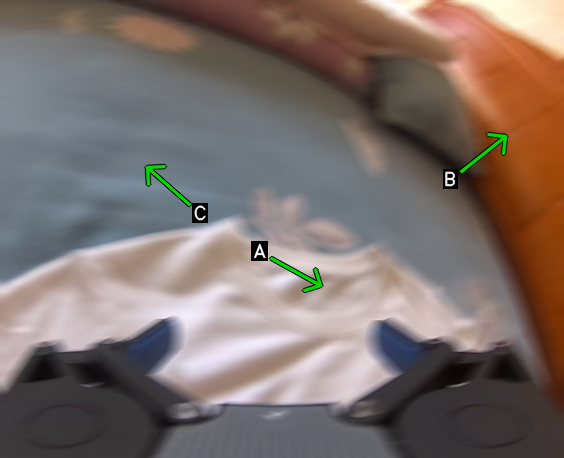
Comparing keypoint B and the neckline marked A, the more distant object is keypoint B.
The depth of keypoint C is 22.0 cm.
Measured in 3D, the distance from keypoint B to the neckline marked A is 89.3 cm.
